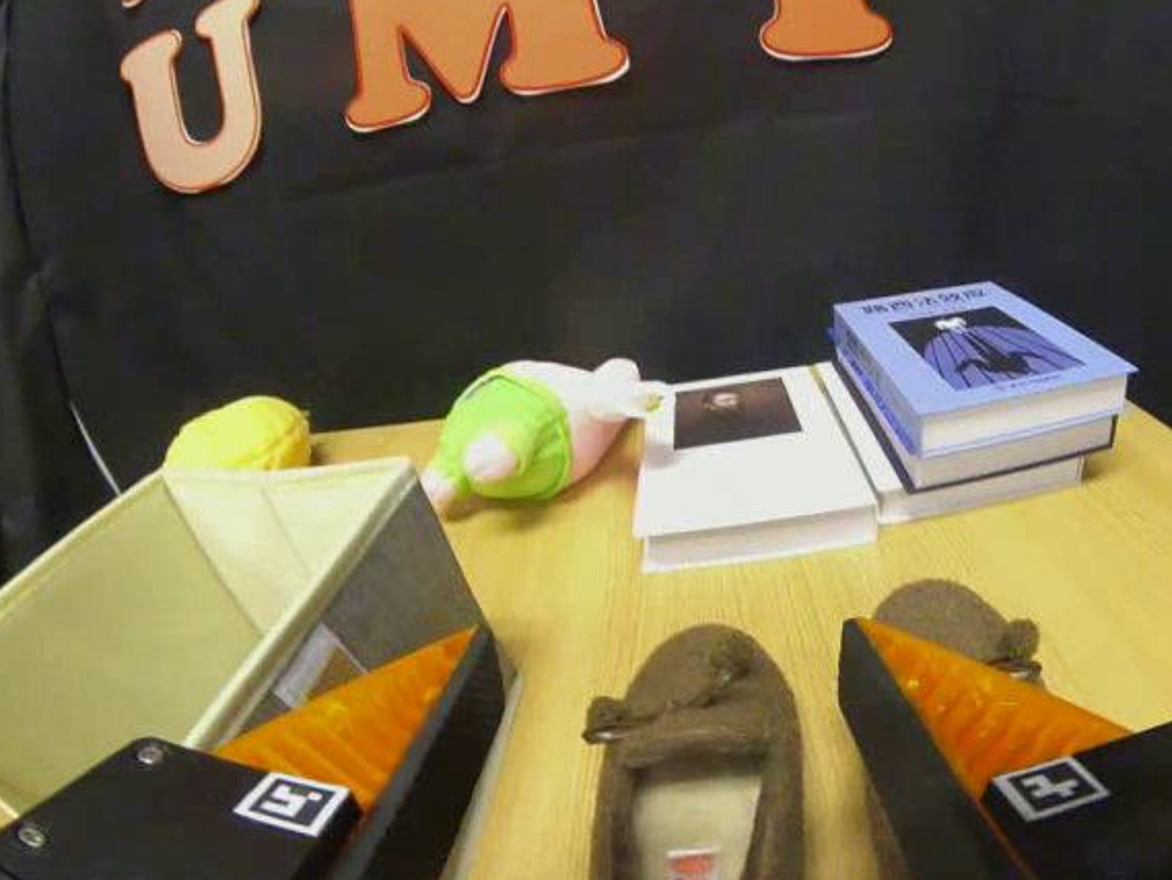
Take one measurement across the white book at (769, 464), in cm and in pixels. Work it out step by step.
Actual span: about 15.2 cm
Edge pixels: (637, 484), (851, 453)
Apparent span = sqrt((851 - 637)^2 + (484 - 453)^2) = 216 px
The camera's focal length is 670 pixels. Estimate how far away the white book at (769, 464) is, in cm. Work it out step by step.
Depth = focal length * actual span / apparent span = 670 * 15.2 / 216 = 47.1 cm
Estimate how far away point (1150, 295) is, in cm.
71.0
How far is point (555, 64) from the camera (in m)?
0.703
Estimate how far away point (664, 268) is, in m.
0.788
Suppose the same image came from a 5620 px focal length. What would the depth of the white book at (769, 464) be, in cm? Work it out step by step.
Depth = focal length * actual span / apparent span = 5620 * 15.2 / 216 = 395.5 cm
